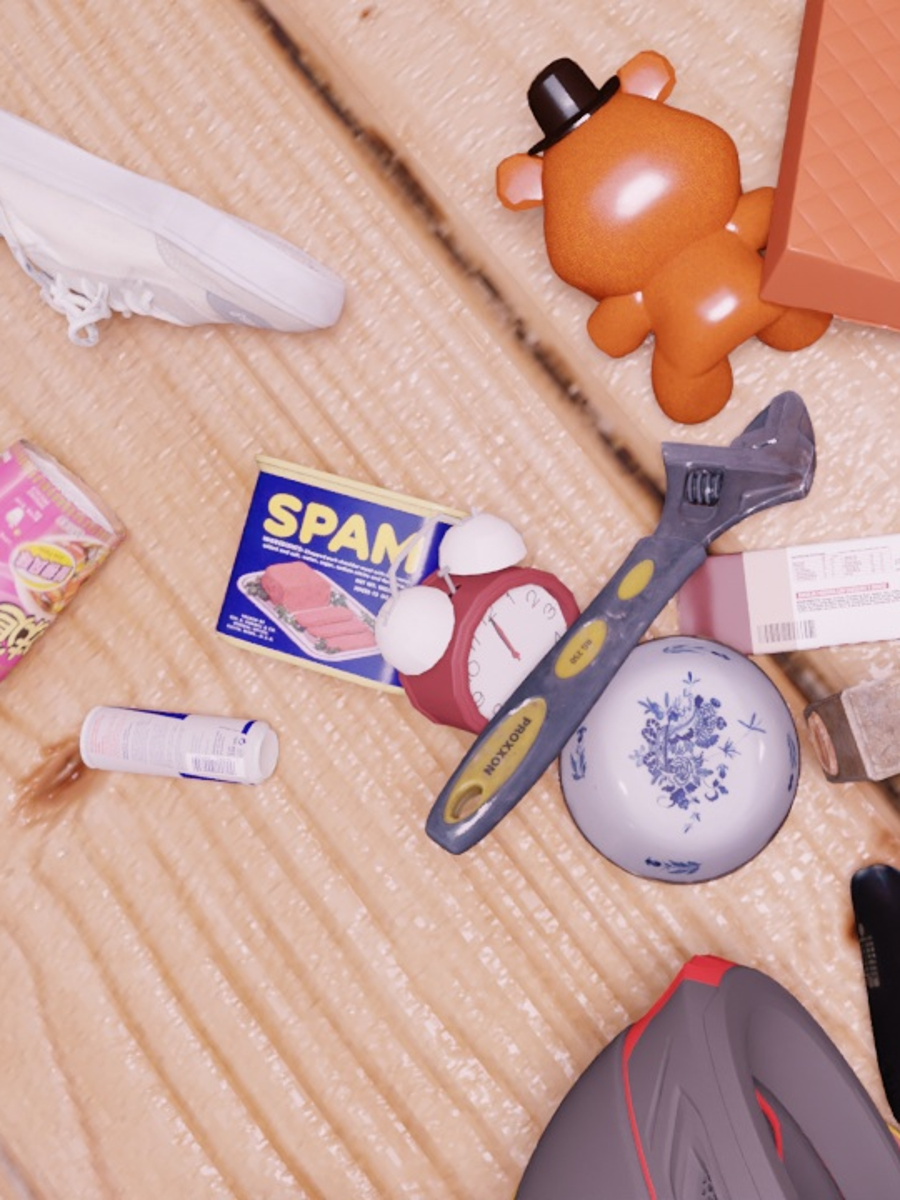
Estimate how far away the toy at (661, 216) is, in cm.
71.4
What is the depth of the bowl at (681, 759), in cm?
72.2
